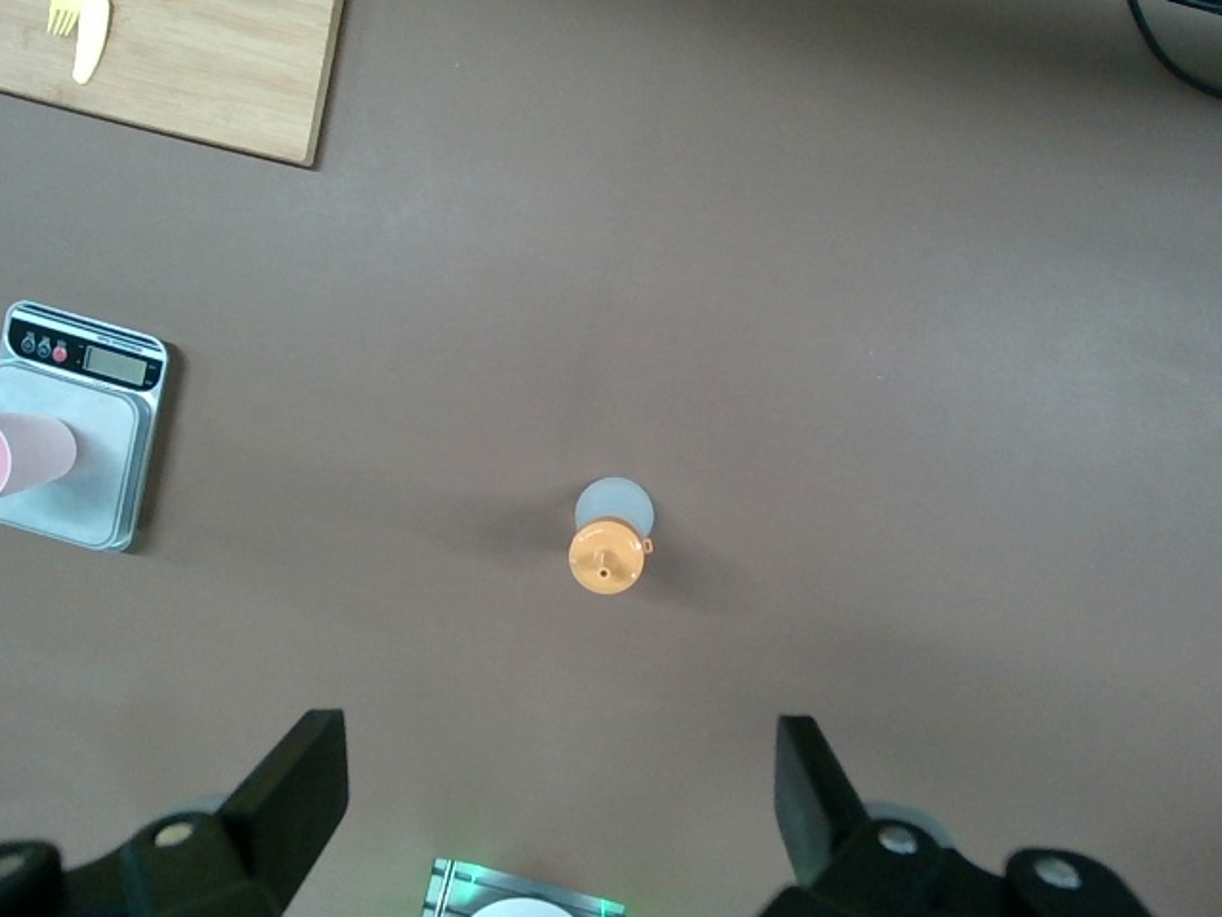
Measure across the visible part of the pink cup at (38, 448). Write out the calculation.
Real span ≈ 5.8 cm
Endpoints: (38, 415), (38, 484)
Span in the image = 484 − 415 = 69 px
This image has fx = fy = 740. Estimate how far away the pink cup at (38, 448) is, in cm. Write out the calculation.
Distance = focal length × real span / span in the image = 740 × 5.8 / 69 = 62.2 cm
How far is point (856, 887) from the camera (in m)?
0.094
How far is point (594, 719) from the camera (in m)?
0.705
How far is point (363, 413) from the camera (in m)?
0.674
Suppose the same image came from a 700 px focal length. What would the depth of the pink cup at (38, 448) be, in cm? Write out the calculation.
Distance = focal length × real span / span in the image = 700 × 5.8 / 69 = 58.8 cm
